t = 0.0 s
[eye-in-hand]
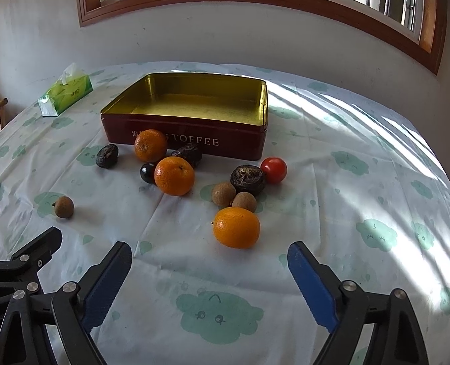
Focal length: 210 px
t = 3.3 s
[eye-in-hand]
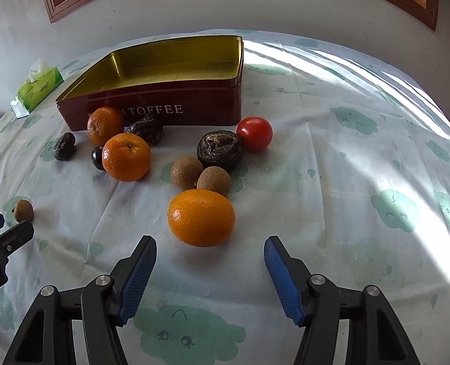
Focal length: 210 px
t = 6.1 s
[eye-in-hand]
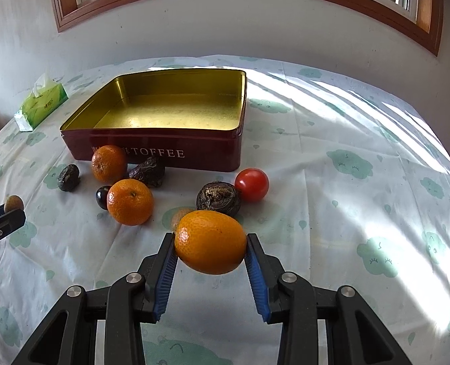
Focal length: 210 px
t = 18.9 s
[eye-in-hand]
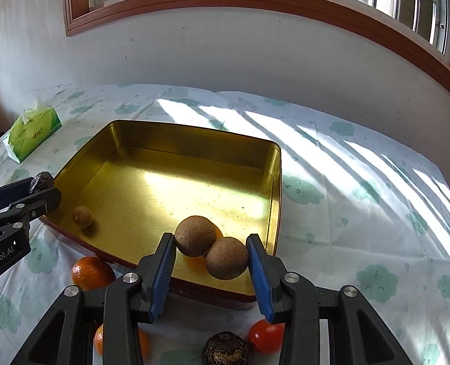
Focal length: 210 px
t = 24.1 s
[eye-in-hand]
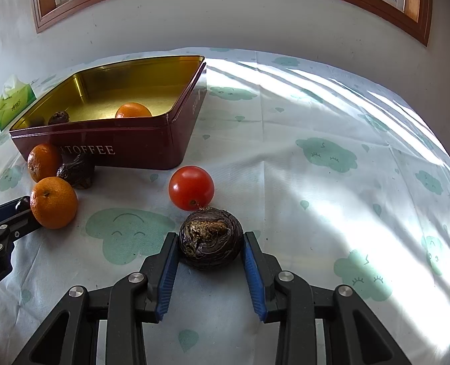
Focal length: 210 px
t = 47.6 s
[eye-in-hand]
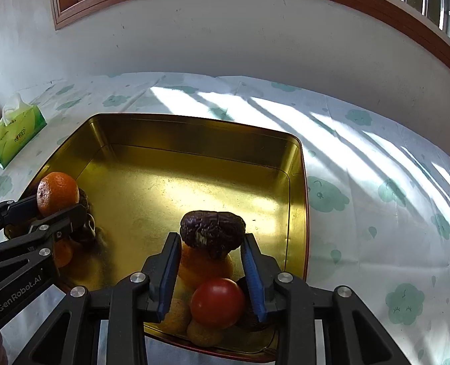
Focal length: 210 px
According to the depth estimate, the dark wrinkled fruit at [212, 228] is 10.6 centimetres from the camera.
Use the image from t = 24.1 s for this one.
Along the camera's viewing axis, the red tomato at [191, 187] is 12.7 centimetres out.
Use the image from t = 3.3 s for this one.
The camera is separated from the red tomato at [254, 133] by 16.1 centimetres.
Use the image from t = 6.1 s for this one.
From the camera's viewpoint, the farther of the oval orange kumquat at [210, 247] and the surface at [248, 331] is the surface at [248, 331].
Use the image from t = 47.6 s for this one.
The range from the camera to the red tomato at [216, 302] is 8.8 centimetres.
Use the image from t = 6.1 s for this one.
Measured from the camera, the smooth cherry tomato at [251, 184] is 17.4 centimetres away.
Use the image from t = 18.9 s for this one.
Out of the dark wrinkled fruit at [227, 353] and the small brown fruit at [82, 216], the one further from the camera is the small brown fruit.
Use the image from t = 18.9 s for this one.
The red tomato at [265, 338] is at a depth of 11.3 centimetres.
